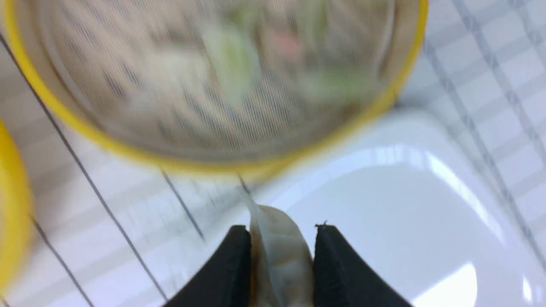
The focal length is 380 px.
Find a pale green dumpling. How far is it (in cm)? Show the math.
Location: (230, 47)
Edge pixels: (221, 23), (248, 93)
Size in pixels = √((248 - 221)² + (93 - 23)²) = 75 px
Actual size ≈ 4.7 cm
Depth = focal length · actual size / size in pixels = 380 · 4.7 / 75 = 23.8 cm
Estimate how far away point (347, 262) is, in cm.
9.1
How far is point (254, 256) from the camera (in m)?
0.10
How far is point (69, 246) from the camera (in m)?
0.27
